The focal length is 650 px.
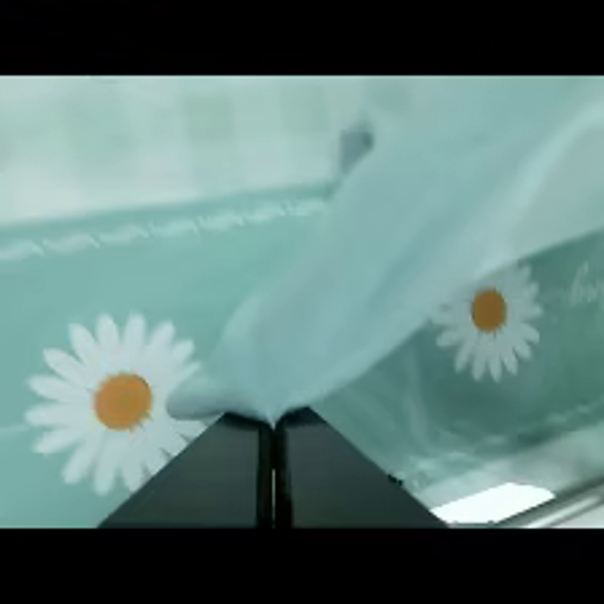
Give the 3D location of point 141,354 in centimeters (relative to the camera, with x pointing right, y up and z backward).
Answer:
(-9.3, -2.8, -43.2)

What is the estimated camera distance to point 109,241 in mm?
431

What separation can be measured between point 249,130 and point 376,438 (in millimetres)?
252

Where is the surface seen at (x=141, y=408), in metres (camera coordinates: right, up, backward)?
(-0.092, -0.063, -0.429)

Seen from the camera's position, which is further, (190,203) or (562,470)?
(562,470)

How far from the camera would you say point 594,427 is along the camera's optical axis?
0.595 meters

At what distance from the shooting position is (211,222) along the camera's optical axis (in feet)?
1.508

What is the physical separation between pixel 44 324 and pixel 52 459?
8.5cm

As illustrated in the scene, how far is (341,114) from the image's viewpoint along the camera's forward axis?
50.9 centimetres

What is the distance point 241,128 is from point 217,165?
0.118 ft

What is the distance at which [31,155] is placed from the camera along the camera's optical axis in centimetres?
41.7

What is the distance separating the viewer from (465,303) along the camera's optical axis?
54.0cm

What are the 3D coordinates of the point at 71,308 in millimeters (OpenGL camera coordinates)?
(-135, 3, -417)

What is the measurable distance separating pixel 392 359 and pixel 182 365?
0.169 meters

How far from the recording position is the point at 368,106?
1.701 ft

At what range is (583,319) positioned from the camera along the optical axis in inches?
23.32

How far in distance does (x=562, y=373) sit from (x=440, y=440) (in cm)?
14.3

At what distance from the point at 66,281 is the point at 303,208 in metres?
0.181

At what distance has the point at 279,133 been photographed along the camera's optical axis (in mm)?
487

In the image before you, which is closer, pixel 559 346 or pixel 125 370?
pixel 125 370

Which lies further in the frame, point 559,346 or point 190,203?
point 559,346
